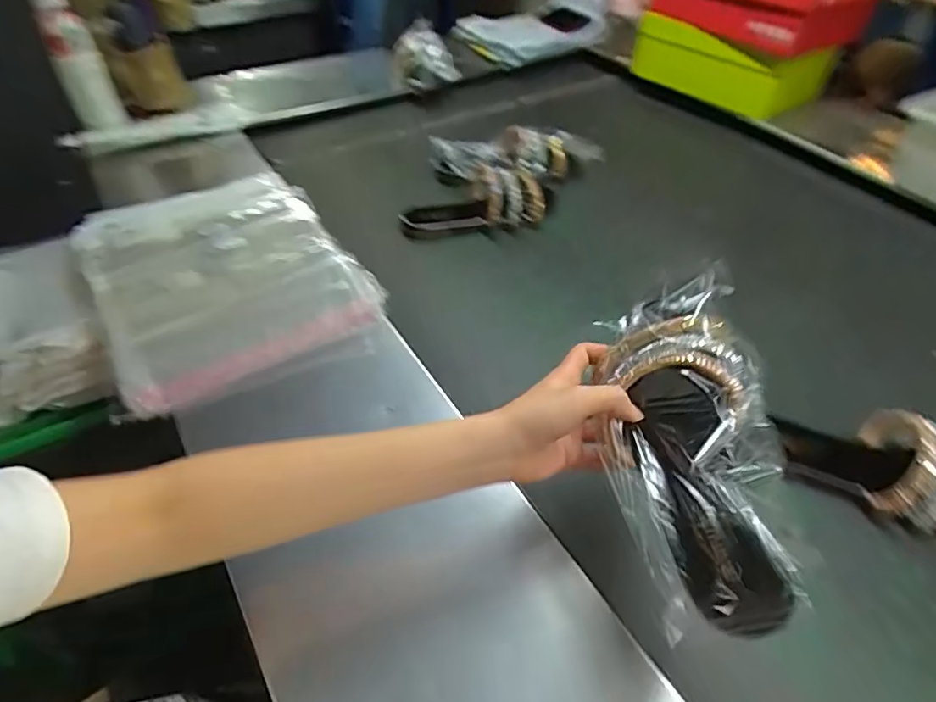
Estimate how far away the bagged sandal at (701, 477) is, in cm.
34.5
